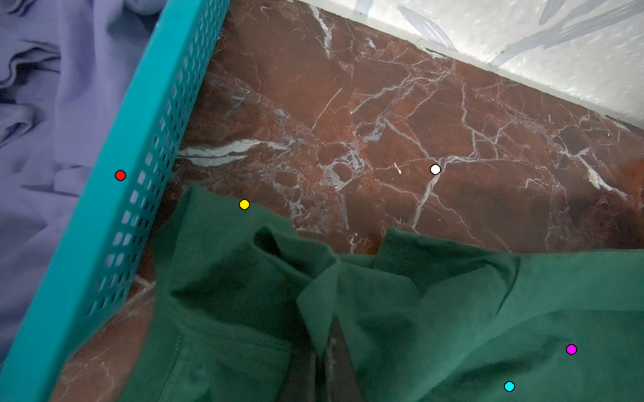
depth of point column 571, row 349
21.8 cm.
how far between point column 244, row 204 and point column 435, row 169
19.6 cm.
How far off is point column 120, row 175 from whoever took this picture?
9.0 cm.
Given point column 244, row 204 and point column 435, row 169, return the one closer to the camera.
Point column 244, row 204.
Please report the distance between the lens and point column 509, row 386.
19.1 cm.
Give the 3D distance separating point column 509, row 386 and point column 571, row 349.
8.8 cm.
